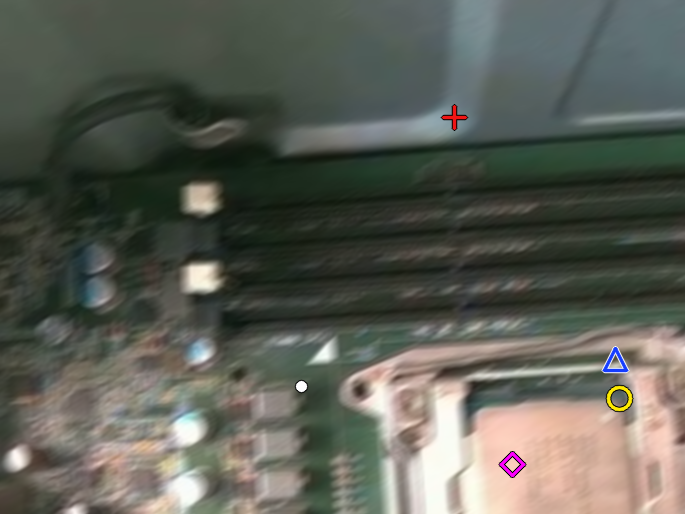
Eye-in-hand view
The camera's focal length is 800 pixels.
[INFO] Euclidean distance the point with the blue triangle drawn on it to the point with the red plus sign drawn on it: 75 mm
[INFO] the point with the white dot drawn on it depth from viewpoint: 210 mm
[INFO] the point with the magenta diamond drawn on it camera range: 193 mm
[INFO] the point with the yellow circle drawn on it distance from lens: 196 mm
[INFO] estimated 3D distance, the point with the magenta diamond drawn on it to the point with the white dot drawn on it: 59 mm
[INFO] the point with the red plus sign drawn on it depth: 207 mm
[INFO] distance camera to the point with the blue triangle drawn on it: 201 mm
